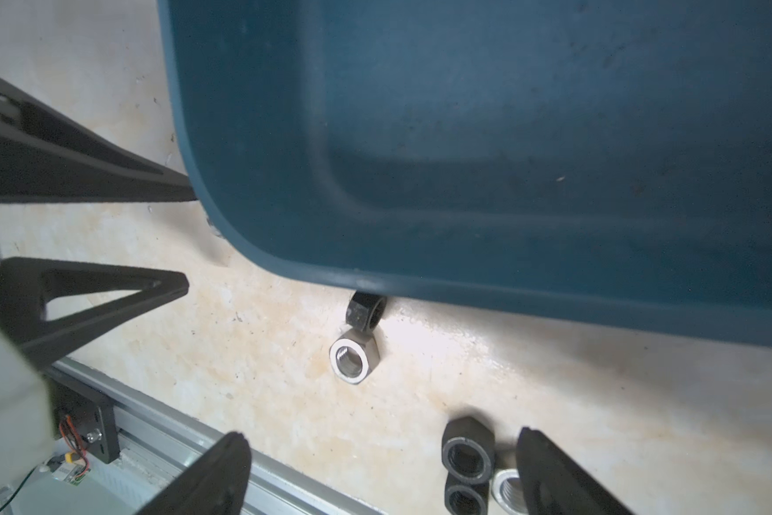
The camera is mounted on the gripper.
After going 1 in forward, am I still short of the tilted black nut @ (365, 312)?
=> Yes.
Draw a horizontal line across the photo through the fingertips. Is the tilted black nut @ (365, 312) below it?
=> No.
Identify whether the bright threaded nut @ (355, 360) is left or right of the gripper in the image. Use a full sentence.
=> The side of the gripper that the bright threaded nut @ (355, 360) is on is the left.
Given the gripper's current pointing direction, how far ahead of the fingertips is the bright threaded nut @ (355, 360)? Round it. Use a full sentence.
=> The approach-axis offset between the TCP and the bright threaded nut @ (355, 360) is 6 cm.
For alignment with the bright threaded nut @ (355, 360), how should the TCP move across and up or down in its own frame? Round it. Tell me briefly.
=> Move 2 cm to the left and 3 cm down.
